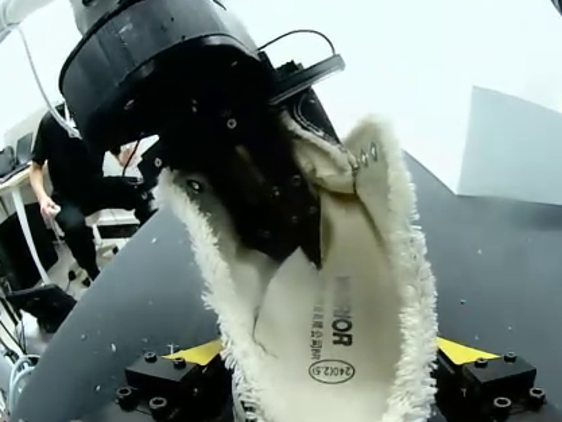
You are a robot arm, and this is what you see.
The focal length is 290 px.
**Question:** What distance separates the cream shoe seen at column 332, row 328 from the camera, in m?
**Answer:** 0.112 m

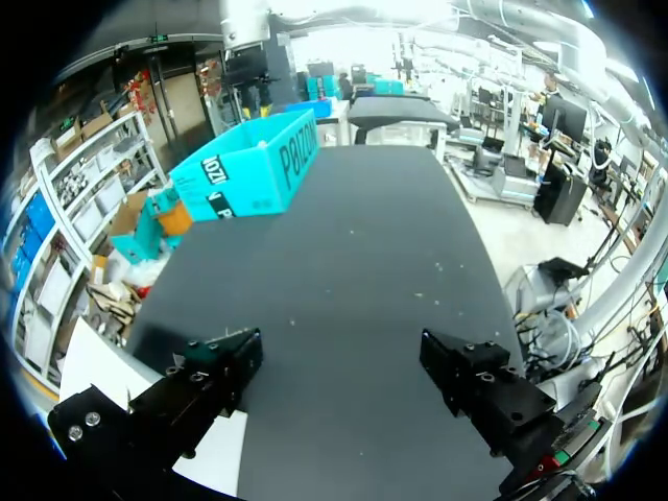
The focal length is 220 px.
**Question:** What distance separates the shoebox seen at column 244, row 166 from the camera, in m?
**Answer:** 0.373 m

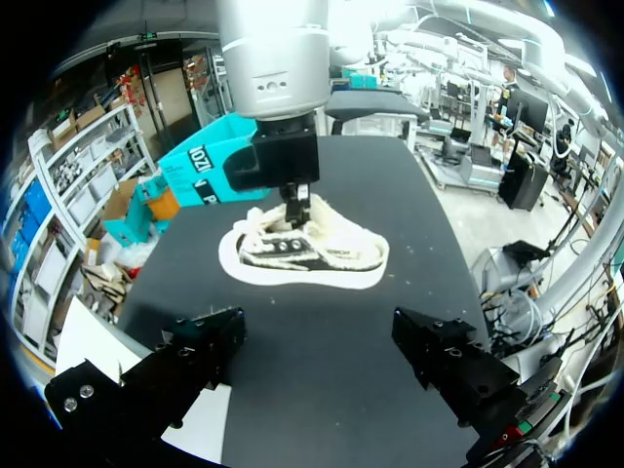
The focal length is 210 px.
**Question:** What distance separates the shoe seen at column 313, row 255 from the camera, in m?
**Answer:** 0.249 m

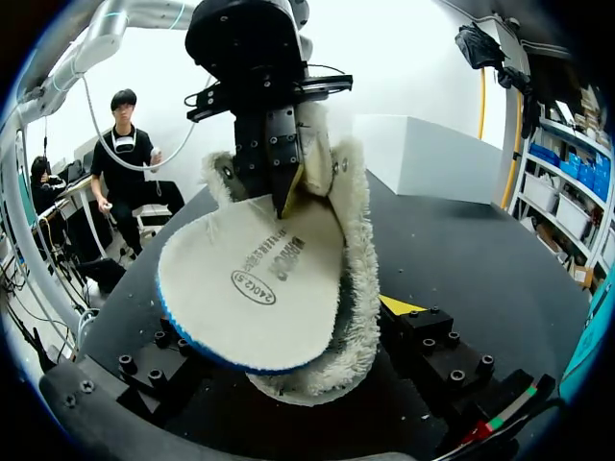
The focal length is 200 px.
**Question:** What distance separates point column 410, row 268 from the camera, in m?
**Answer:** 0.169 m

